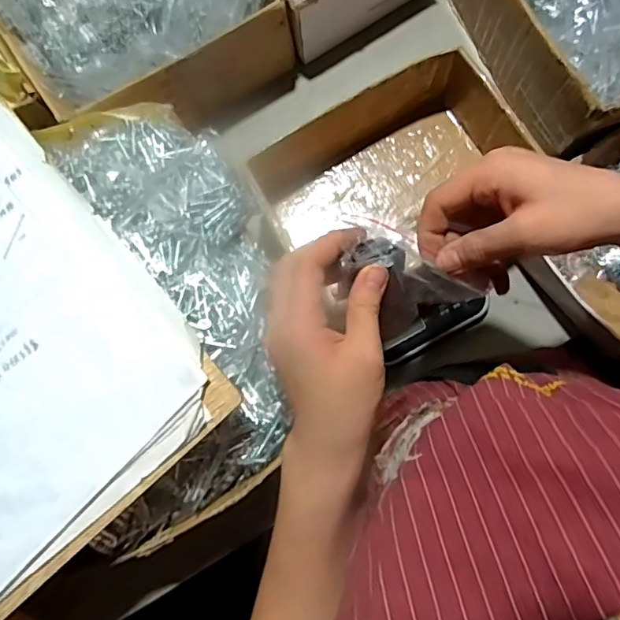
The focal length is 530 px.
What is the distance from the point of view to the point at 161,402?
1.252ft

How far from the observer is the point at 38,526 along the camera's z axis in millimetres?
390

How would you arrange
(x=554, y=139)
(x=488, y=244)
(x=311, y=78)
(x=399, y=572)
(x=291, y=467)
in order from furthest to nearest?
(x=311, y=78) > (x=554, y=139) > (x=291, y=467) > (x=488, y=244) > (x=399, y=572)

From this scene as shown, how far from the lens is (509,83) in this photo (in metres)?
0.571

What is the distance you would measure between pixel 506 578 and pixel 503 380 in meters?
0.123

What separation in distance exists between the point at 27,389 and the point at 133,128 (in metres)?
0.230

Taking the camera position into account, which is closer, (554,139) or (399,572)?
(399,572)

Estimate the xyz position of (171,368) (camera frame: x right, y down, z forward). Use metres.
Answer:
(-0.091, 0.036, 0.382)

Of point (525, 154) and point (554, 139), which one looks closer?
point (525, 154)

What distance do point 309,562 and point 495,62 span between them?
0.542m

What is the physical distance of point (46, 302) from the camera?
40.4cm

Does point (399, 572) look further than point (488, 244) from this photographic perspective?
No

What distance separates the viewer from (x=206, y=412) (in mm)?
381

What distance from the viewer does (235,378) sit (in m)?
0.434

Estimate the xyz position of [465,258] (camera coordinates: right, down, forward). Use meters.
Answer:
(0.102, -0.035, 0.335)

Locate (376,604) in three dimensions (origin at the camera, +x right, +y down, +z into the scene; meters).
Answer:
(0.033, 0.136, 0.273)

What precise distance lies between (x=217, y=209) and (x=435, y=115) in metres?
0.272

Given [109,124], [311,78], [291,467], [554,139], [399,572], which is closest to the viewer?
[399,572]

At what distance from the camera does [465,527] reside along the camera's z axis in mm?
279

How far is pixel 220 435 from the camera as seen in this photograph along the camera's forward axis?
1.444ft

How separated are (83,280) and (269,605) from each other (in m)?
0.253

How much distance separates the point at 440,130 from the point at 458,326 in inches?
8.50

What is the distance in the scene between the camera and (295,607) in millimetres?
369
